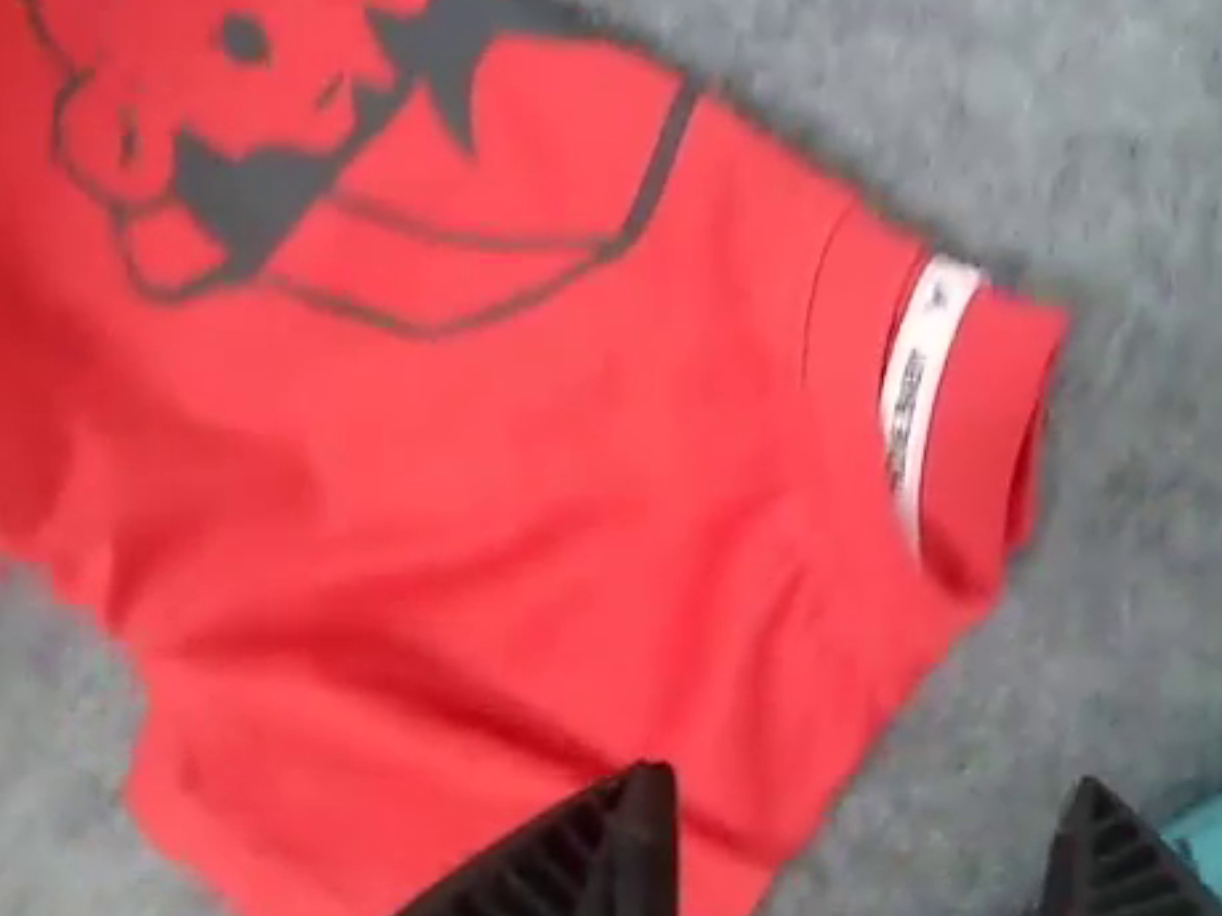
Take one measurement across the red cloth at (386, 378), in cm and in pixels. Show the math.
Real size ~ 18.3 cm
Endpoints: (130, 786), (602, 38)
Size in pixels = sqrt((602 - 130)**2 + (786 - 38)**2) = 884 px
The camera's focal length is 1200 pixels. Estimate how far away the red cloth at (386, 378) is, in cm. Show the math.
Distance from the camera = focal length * real size / size in pixels = 1200 * 18.3 / 884 = 24.8 cm
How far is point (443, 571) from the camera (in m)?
0.255
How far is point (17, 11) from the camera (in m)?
0.233
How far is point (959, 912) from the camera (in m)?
0.274
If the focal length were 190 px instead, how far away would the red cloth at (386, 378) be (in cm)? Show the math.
Distance from the camera = focal length * real size / size in pixels = 190 * 18.3 / 884 = 3.9 cm
